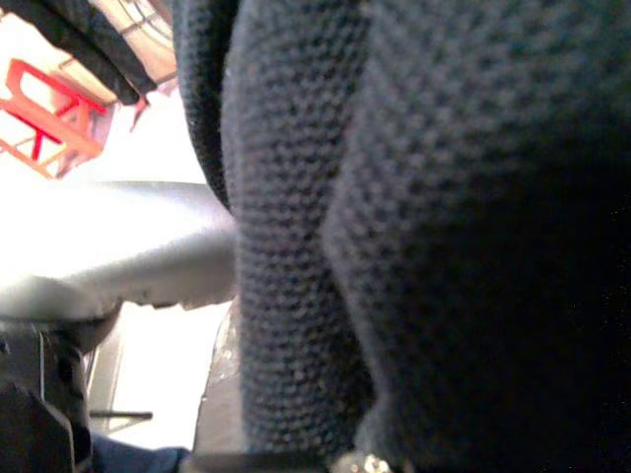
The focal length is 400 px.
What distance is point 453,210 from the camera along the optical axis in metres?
0.062

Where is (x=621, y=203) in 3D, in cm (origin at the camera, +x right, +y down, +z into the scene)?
(4.9, -0.5, 6.3)

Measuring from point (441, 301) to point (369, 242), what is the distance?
23mm

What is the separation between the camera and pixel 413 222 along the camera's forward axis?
0.062m

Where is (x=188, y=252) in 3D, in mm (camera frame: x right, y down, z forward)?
(-69, 11, 216)

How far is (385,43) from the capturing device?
63 mm

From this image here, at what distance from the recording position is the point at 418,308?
68 millimetres

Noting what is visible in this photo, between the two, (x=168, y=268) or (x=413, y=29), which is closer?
(x=413, y=29)

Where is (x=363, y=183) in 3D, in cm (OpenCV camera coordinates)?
(0.8, -0.8, 6.5)

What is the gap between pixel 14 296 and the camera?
0.624ft

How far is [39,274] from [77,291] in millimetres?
19

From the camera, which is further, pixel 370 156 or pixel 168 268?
pixel 168 268

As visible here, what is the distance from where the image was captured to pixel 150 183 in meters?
0.226

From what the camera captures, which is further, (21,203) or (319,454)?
(21,203)

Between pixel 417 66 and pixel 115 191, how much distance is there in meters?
0.199

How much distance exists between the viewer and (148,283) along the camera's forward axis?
0.220m

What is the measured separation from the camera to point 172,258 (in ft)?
0.705

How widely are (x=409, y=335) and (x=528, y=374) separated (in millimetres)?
20

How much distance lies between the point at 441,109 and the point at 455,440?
0.156ft

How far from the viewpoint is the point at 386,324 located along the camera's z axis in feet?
0.230

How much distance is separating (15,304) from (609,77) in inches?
9.33
